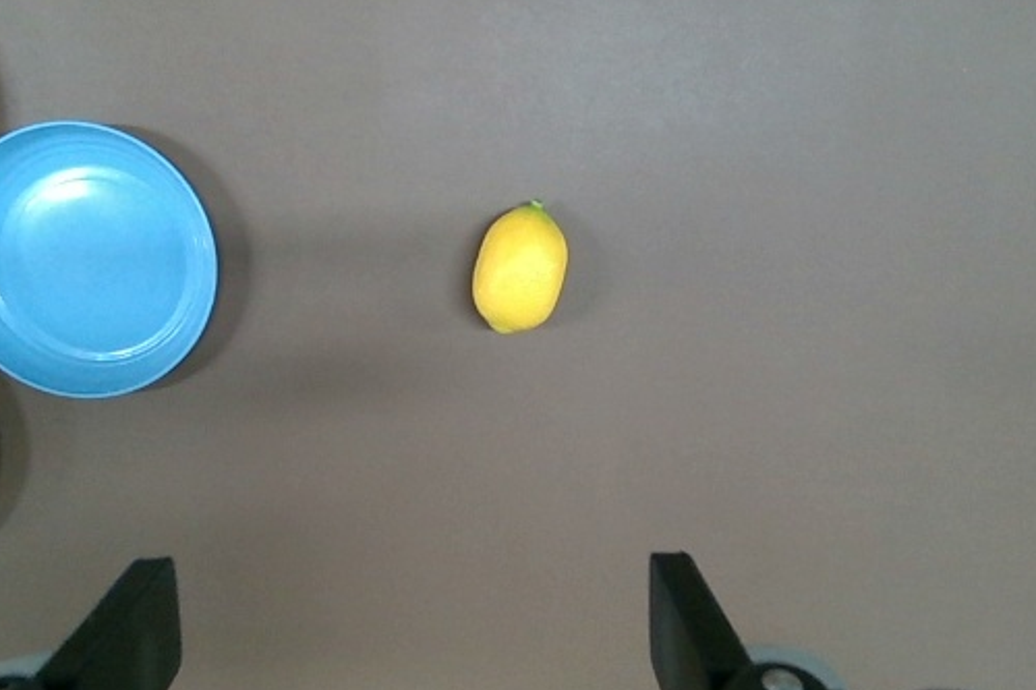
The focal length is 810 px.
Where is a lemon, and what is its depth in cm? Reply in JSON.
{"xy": [521, 268], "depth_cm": 50.8}
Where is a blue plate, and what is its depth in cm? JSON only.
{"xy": [77, 260], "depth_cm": 58.3}
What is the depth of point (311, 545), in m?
0.626
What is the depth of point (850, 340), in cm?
59.4
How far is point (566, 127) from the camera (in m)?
0.572
